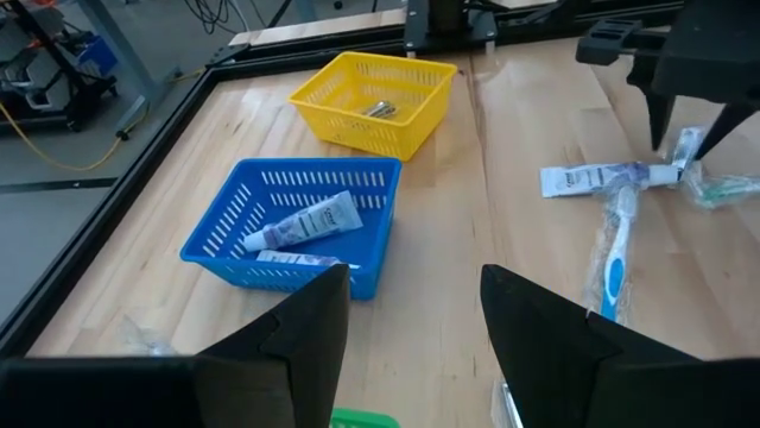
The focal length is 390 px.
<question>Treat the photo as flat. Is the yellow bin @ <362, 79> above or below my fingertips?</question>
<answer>Above</answer>
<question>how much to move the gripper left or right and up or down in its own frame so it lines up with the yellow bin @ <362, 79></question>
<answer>Left: 3.6 cm and up: 5.4 cm</answer>
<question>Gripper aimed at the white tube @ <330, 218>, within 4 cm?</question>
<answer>Nope</answer>
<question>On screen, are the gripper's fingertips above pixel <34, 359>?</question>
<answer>Yep</answer>
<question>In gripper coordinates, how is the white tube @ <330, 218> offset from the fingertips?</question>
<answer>Left: 5.6 cm, down: 5.9 cm and forward: 21.6 cm</answer>
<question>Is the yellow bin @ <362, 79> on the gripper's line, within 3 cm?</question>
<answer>Nope</answer>
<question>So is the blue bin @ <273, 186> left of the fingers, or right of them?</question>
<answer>left</answer>
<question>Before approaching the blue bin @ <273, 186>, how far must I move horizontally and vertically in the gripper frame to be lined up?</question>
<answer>Left: 11.4 cm and down: 4.0 cm</answer>
